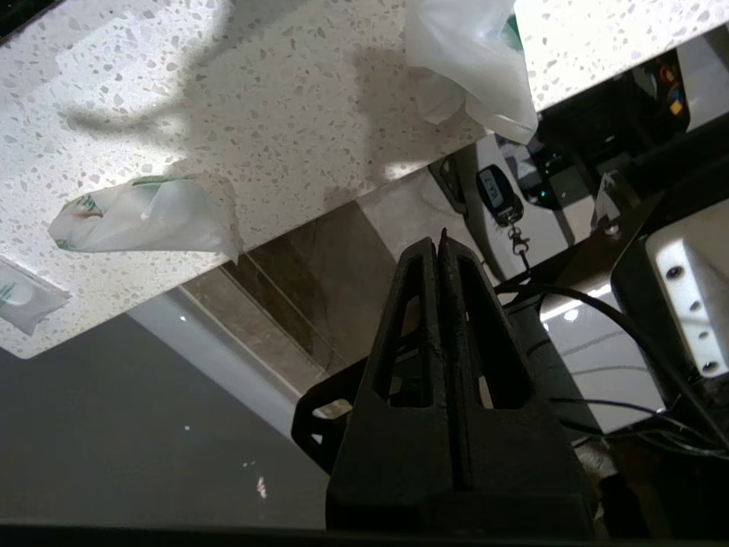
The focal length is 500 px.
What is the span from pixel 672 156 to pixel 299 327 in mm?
566

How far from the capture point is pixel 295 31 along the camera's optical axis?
0.705ft

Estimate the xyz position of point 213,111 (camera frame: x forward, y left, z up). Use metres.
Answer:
(0.235, 0.070, 0.075)

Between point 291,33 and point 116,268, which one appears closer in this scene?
point 291,33

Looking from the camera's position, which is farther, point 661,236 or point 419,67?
point 661,236

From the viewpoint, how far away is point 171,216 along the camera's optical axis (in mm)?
239

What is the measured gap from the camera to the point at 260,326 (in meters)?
0.729

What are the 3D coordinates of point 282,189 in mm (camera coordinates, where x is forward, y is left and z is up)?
(260, 42, 44)

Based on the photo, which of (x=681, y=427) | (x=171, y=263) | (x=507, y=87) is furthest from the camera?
(x=681, y=427)

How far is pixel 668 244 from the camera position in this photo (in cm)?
30.1

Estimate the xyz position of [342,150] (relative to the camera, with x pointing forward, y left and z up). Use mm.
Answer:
(246, 10, 61)

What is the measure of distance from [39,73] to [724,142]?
0.431 meters

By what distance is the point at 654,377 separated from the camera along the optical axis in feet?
1.125

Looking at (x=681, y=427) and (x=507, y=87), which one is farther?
(x=681, y=427)

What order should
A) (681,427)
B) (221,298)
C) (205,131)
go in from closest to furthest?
(205,131), (681,427), (221,298)

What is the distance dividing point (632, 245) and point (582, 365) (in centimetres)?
9.0

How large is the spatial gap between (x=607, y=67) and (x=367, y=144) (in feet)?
0.384

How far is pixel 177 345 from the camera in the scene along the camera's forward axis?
739 millimetres

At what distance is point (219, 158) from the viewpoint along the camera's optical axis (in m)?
0.249

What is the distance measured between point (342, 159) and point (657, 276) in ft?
0.726

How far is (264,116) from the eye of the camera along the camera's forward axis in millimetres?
236

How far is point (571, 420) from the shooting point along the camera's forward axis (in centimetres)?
37.3

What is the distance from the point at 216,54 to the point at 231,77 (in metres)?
0.011
